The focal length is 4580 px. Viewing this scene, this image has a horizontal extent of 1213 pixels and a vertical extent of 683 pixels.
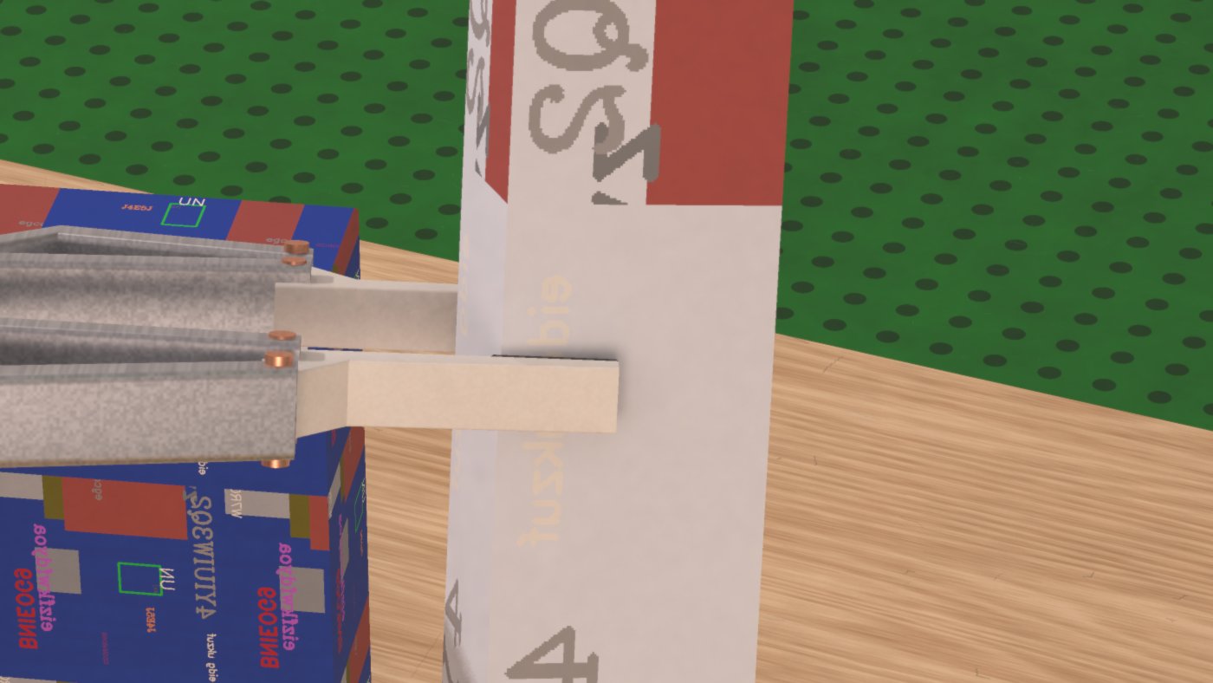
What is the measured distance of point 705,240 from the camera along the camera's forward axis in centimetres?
75.6

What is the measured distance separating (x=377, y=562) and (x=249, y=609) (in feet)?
0.716

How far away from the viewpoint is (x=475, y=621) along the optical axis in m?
0.775

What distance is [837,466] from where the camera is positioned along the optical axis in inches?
46.85

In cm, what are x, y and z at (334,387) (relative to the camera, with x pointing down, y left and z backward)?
(0.7, 4.4, -74.2)

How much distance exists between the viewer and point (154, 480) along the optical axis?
919 mm

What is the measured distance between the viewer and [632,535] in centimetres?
76.5

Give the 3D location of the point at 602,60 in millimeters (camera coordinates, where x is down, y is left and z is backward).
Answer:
(-46, 1, -746)

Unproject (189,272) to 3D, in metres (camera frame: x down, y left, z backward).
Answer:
(-0.012, 0.073, -0.798)

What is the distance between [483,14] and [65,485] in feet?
0.648

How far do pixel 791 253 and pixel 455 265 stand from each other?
1.648m

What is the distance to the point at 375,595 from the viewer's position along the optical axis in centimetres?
113.8

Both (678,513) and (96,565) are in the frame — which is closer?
(678,513)

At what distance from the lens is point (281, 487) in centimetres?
91.6

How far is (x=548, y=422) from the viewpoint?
74.9 cm

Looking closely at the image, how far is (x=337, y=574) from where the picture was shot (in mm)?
934

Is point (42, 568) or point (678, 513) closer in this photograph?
point (678, 513)

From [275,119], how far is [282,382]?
2.355 m

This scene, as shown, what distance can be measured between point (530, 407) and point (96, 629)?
21.9 cm

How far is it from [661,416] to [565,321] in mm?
24

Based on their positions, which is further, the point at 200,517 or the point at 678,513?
the point at 200,517
